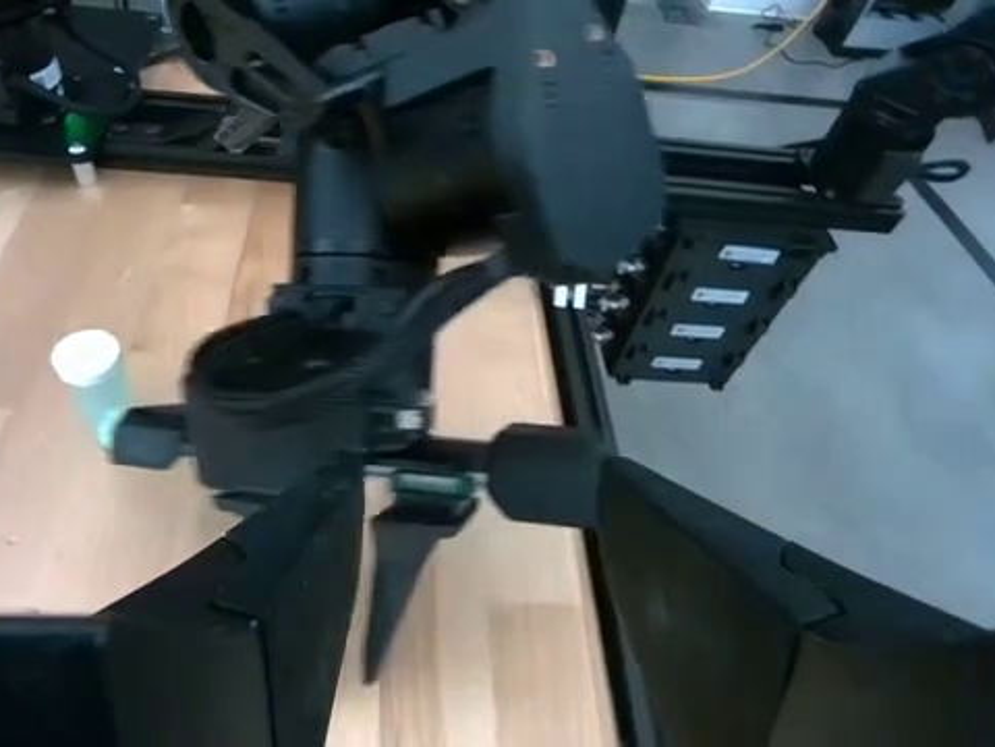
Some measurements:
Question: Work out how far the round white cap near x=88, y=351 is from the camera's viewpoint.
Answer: 287 millimetres

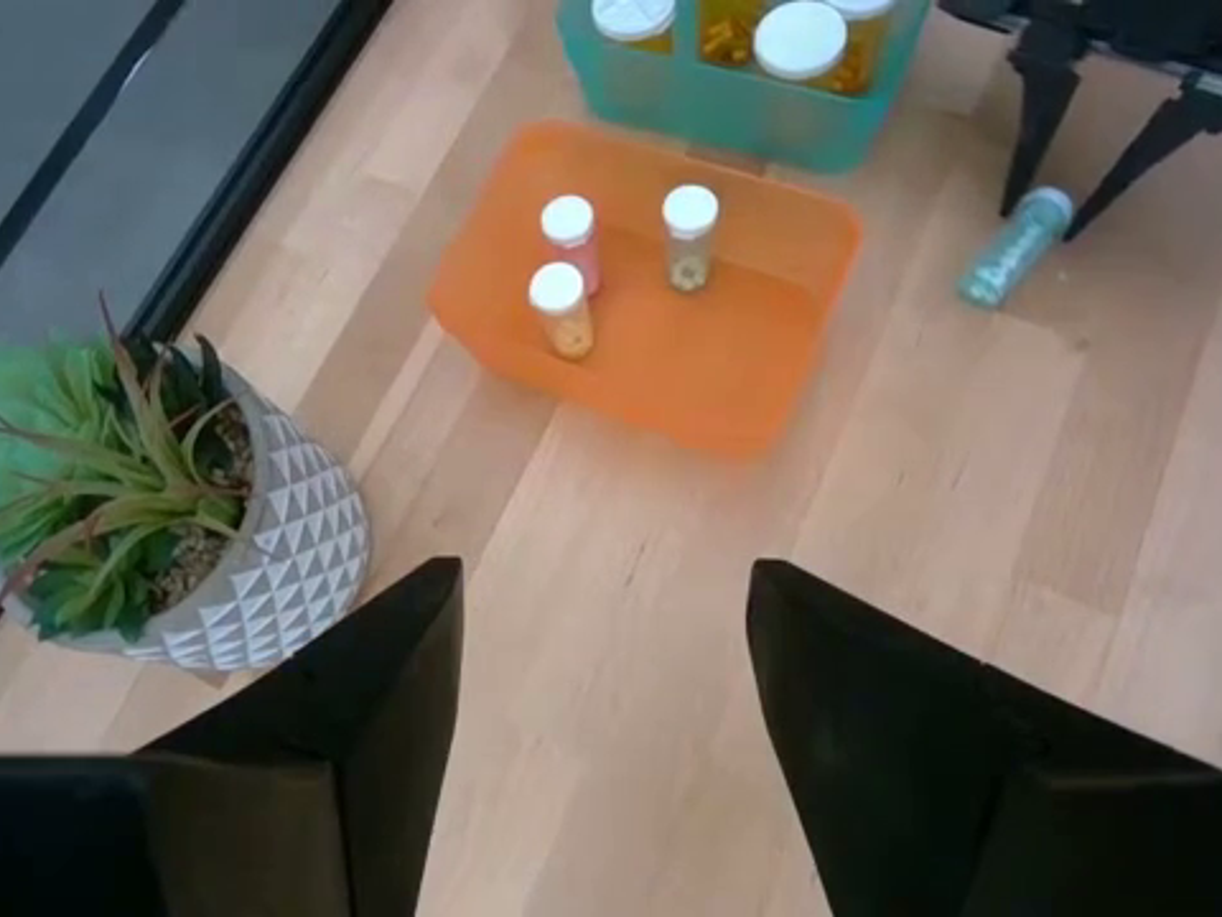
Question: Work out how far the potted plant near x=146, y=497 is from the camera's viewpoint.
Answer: 297 millimetres

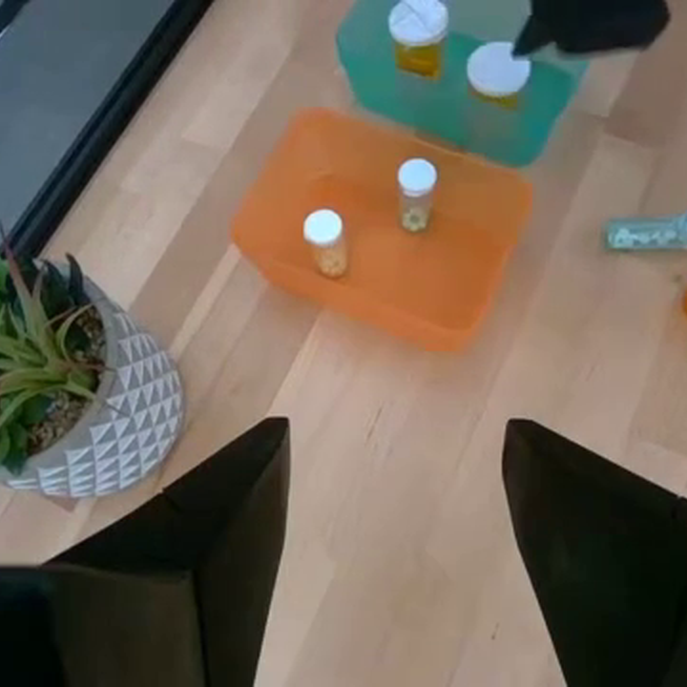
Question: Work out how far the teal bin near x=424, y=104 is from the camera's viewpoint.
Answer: 491 millimetres

